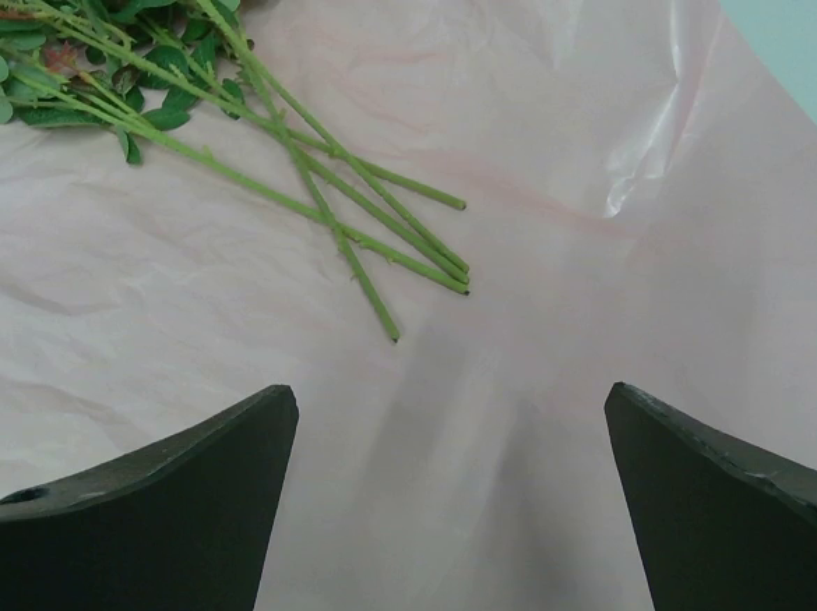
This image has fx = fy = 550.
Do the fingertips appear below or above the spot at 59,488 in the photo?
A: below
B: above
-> B: above
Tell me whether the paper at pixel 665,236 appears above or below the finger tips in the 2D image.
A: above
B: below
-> A: above
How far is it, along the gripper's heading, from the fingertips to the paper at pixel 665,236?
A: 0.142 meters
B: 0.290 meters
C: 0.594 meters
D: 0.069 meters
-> A: 0.142 meters
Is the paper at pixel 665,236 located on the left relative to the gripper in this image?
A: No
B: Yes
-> A: No
